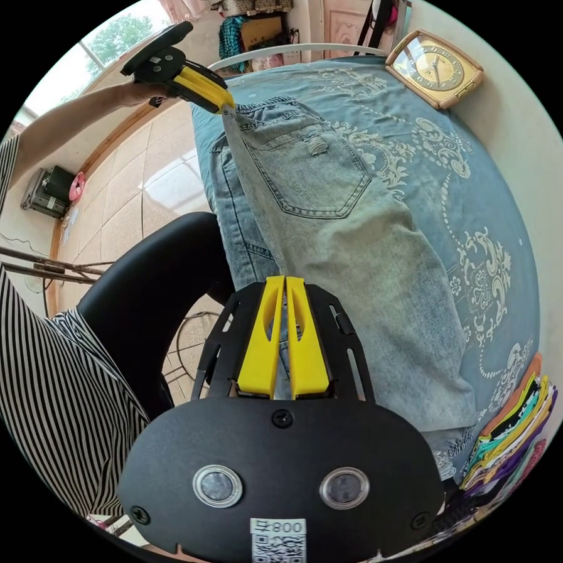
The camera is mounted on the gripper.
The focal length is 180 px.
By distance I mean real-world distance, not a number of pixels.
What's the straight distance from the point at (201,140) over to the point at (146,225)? 1052mm
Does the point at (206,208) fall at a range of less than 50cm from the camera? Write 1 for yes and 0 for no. 0
